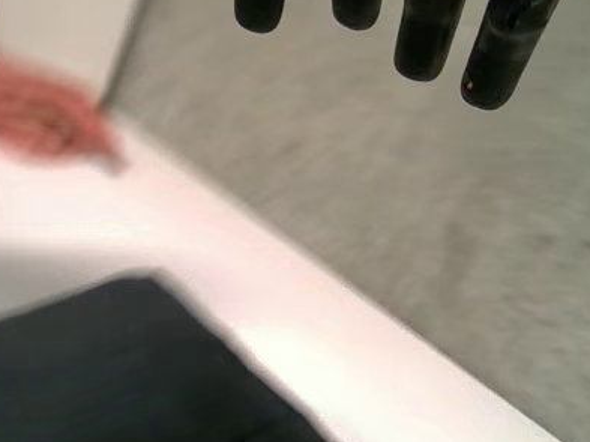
**Question:** How big is the depth gap between the point at [415, 218] and the point at [260, 329] (centimetres)? No need to be exact.
**Answer:** 19 cm

**Question:** Which is closer: the point at [15, 242], the point at [499, 166]?
**Answer:** the point at [15, 242]

**Question:** Let me know whether the point at [439, 286] is farther from the camera than 40 cm. (yes/no)
**Answer:** yes

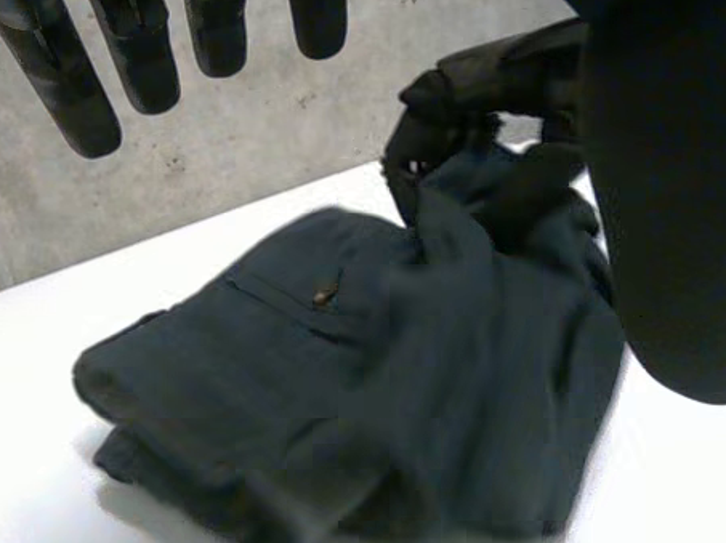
**Question:** How big is the depth gap between the point at [383, 95] and the point at [90, 268] (centimetres)? No need to be exact.
**Answer:** 28 cm

**Question:** Which is closer: the point at [321, 71], the point at [100, 425]?
**Answer:** the point at [100, 425]

**Question:** Let me know whether the point at [2, 132] is farther from the camera than 120 cm. (yes/no)
**Answer:** no

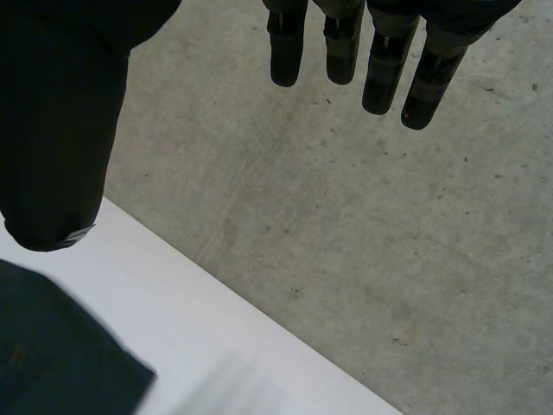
**Question:** Let me know whether the point at [269, 184] is farther from the camera than 40 cm. (yes/no)
**Answer:** yes

